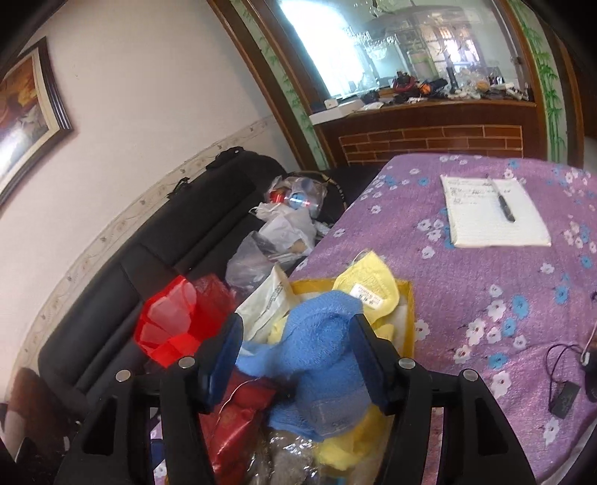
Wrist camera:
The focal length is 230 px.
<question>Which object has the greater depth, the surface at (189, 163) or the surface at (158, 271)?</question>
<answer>The surface at (189, 163).</answer>
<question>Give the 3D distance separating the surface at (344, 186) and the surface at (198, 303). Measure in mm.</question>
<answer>My estimate is 874 millimetres.</answer>
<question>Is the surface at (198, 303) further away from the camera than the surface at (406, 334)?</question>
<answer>yes</answer>
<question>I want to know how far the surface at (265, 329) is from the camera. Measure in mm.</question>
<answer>The surface at (265, 329) sits about 224 millimetres away.</answer>
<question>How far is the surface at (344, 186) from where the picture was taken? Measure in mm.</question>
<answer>About 1076 millimetres.</answer>
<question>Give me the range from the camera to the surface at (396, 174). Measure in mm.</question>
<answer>I'd say 449 millimetres.</answer>
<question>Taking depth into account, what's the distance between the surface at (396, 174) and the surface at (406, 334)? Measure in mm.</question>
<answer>~394 millimetres</answer>
